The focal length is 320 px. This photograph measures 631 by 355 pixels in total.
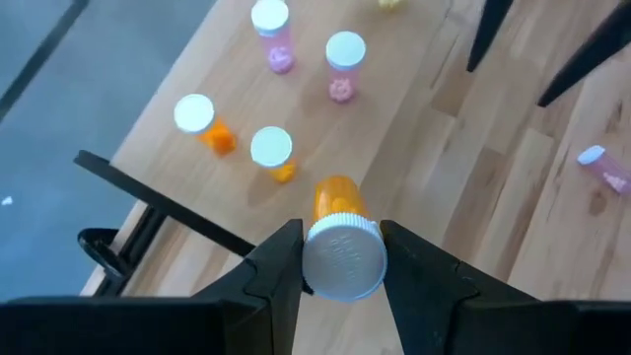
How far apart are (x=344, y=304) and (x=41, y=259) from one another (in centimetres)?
143.6

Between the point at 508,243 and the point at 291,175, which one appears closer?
the point at 291,175

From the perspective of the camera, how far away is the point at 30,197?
1.31 meters

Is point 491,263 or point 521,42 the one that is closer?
point 491,263

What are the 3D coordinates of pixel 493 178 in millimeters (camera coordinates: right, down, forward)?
(222, -2, 401)

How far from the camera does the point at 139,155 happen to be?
0.879 feet

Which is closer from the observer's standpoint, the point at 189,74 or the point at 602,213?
the point at 189,74

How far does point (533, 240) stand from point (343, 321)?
0.820 feet

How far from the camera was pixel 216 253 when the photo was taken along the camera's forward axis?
39.6 cm

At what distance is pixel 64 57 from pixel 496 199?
5.973 feet

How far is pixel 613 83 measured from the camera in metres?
0.42

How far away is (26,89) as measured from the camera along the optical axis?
1409mm

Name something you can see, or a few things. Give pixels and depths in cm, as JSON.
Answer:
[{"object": "orange bottle", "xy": [340, 255], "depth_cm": 9.1}]

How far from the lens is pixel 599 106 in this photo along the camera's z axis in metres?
0.41

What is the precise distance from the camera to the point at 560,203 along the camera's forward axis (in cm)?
39.1

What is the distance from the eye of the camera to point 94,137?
1.35 metres

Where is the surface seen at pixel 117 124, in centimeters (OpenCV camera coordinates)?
(-85.8, -23.8, 136.1)

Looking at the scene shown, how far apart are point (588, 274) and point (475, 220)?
141 mm
